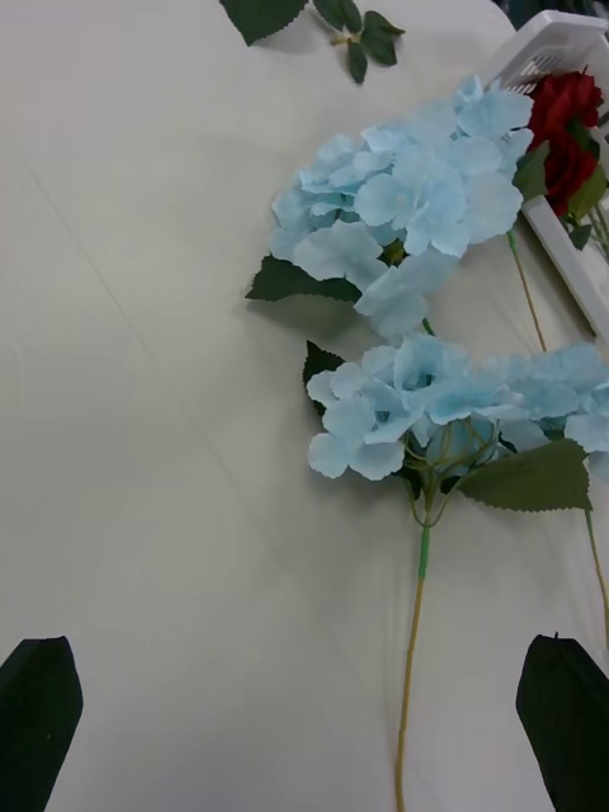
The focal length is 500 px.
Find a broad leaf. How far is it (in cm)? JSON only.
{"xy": [273, 281], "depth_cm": 31.0}
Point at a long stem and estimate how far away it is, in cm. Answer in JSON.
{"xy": [424, 556], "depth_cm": 32.0}
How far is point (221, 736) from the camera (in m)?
0.222
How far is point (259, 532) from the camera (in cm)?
26.5
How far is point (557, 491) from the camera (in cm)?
33.8
